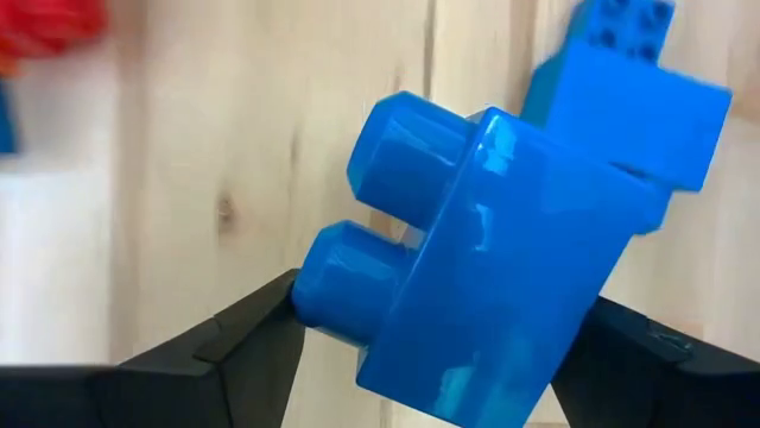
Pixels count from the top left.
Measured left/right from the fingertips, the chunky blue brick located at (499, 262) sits 12 millimetres right.
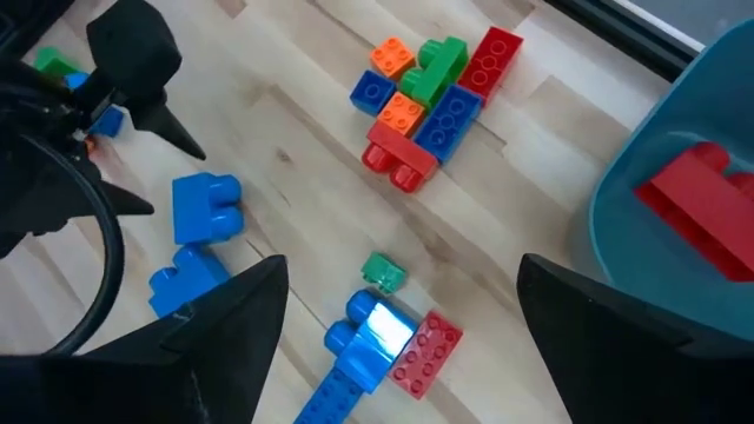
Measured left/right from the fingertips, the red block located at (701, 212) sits 219 millimetres right.
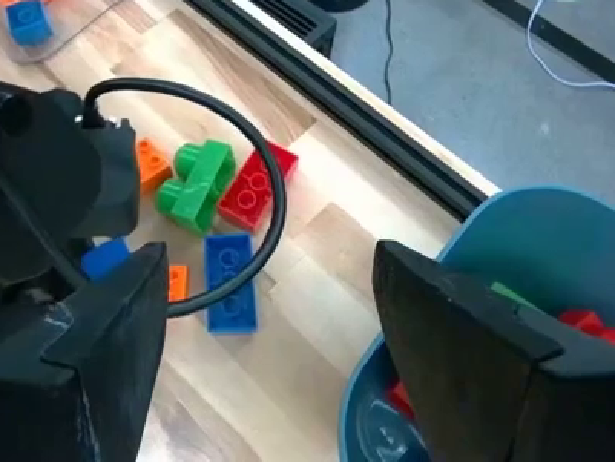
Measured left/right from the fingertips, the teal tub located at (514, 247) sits 149 millimetres right.
